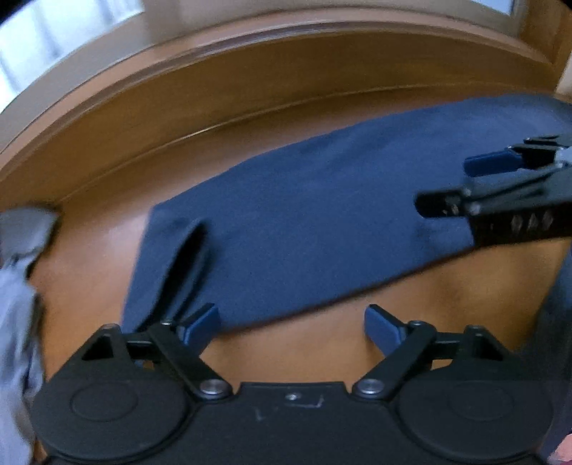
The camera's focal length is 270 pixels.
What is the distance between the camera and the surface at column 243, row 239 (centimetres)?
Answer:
17.1
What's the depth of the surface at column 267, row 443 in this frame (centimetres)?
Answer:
4.1
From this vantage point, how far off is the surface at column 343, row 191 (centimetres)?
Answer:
17.7
